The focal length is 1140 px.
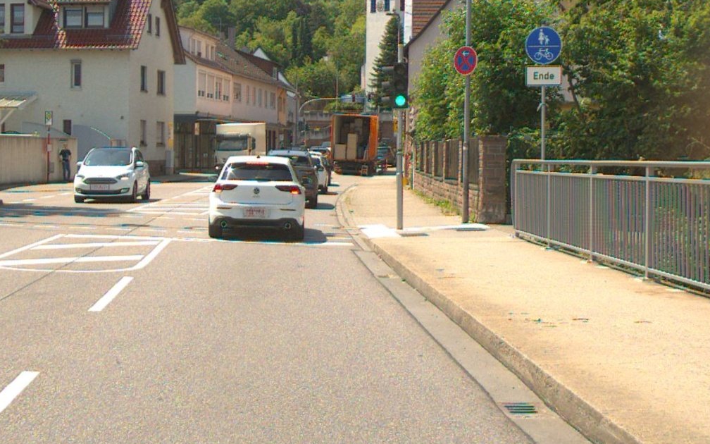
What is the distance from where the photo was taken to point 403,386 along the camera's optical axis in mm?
7826

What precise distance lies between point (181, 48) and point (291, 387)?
63.8 metres

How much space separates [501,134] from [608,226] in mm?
9271

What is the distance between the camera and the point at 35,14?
61.7 metres

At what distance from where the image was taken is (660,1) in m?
26.1

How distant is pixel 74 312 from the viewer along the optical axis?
10650mm

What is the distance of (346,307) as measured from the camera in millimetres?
11825

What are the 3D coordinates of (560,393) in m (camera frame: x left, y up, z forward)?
(-1.32, -1.05, 7.49)

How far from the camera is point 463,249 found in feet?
57.9

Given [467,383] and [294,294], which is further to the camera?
[294,294]

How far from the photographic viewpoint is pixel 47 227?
21662mm

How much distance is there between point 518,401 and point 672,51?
17522 mm

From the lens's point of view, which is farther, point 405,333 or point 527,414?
point 405,333

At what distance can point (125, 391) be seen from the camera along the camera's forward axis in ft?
24.2

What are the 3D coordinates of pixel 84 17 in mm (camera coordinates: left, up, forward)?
(14956, 10750, 61564)

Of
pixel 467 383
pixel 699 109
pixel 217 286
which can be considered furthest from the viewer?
pixel 699 109

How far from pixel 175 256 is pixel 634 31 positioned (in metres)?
11.5

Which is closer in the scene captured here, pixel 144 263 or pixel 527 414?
pixel 527 414

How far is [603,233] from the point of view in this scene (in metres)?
15.2

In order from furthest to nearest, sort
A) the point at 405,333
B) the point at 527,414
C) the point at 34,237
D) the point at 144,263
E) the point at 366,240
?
1. the point at 366,240
2. the point at 34,237
3. the point at 144,263
4. the point at 405,333
5. the point at 527,414

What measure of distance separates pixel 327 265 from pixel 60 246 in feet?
14.7

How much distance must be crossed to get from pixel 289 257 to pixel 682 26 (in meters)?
10.4

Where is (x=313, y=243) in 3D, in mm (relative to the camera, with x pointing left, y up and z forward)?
(748, -355, 20100)
